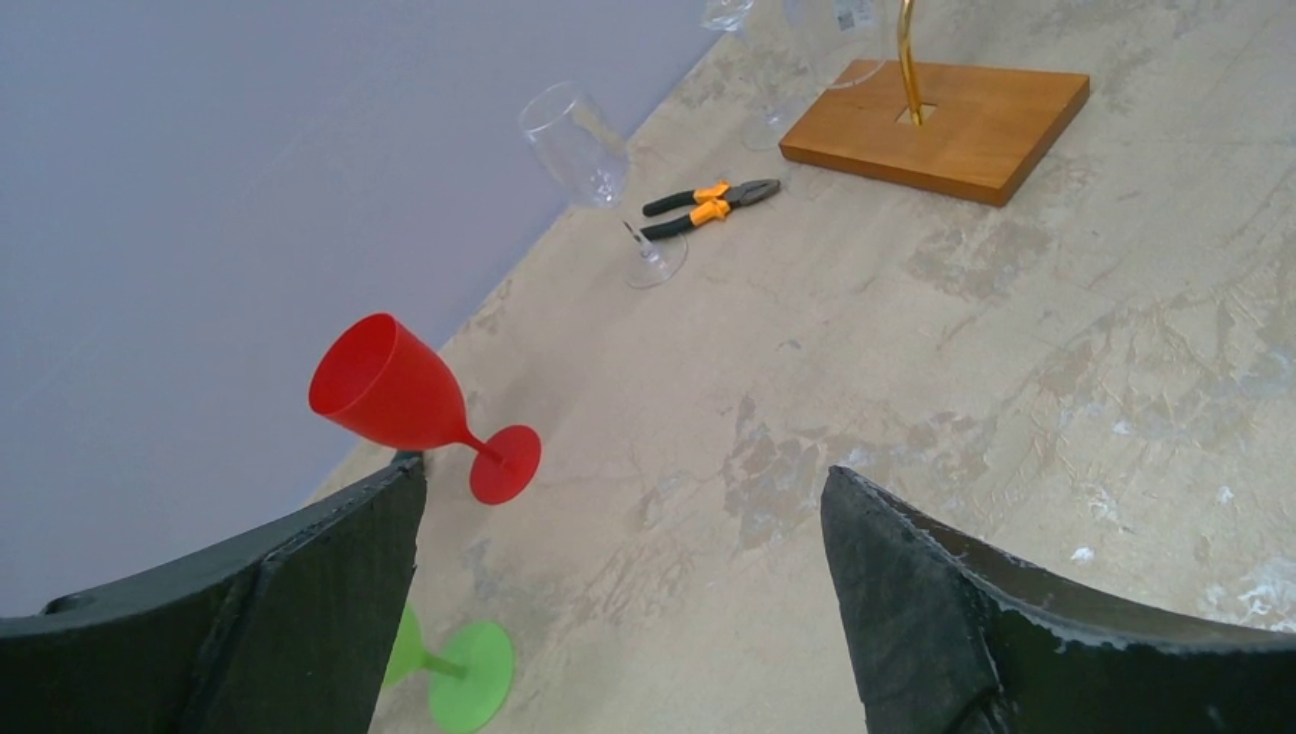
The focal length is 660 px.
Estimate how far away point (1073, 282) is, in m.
0.416
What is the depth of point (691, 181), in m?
0.665
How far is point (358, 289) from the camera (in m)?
0.645
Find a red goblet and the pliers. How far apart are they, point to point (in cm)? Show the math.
Red goblet: pixel (384, 386), depth: about 42.6 cm
Pliers: pixel (717, 199), depth: about 60.7 cm
Offset in the image plane: about 28.7 cm
Depth offset = 60.7 - 42.6 = 18.1 cm
Total distance = sqrt(offset in the image plane^2 + depth offset^2) = sqrt(28.7^2 + 18.1^2) = 33.9 cm
